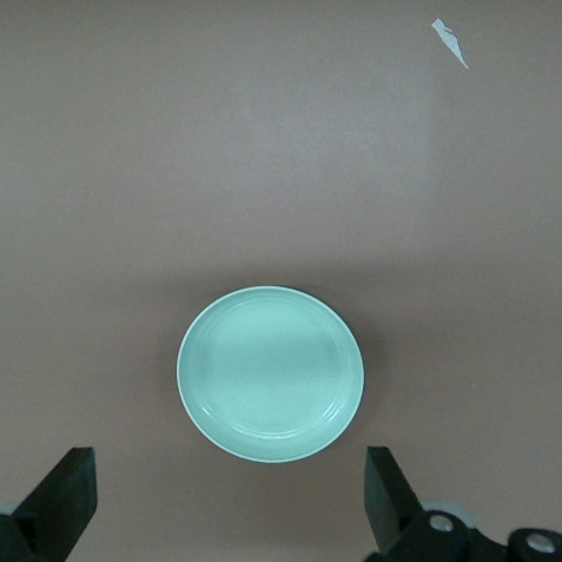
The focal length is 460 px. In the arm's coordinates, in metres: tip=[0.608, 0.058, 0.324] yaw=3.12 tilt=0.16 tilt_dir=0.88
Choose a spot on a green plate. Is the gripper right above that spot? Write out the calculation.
Green plate: pixel (271, 368)
Going straight down, the gripper lands at: (280, 278)
Error right in the image ≈ -0.011 m
Error up in the image ≈ -0.098 m
Image right, in the arm's axes = (cos(yaw), sin(yaw)) = (cos(3.12), sin(3.12)) = (-1.000, 0.022)
Image up, in the arm's axes = (-sin(yaw), cos(yaw)) = (-0.022, -1.000)
Move = error right × image right + error up × image up = -0.011 × (-1.000, 0.022) + (-0.098) × (-0.022, -1.000) = (0.013, 0.098) m
Target = tip + move = (0.608, 0.058) + (0.013, 0.098) = (0.621, 0.156) m
Length of the move = √(0.013² + 0.098²) = 0.099 m
Lined up (within 0.02 m)? 0.099 ≥ 0.02, so no
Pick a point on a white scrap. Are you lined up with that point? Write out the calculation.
White scrap: pixel (447, 34)
Going straight down, the gripper lands at: (280, 278)
Error right in the image ≈ 0.161 m
Error up in the image ≈ 0.235 m
Image right, in the arm's axes = (cos(yaw), sin(yaw)) = (cos(3.12), sin(3.12)) = (-1.000, 0.022)
Image up, in the arm's axes = (-sin(yaw), cos(yaw)) = (-0.022, -1.000)
Move = error right × image right + error up × image up = 0.161 × (-1.000, 0.022) + 0.235 × (-0.022, -1.000) = (-0.166, -0.231) m
Target = tip + move = (0.608, 0.058) + (-0.166, -0.231) = (0.442, -0.173) m
Length of the move = √((-0.166)² + (-0.231)²) = 0.284 m
Lined up (within 0.02 m)? 0.284 ≥ 0.02, so no
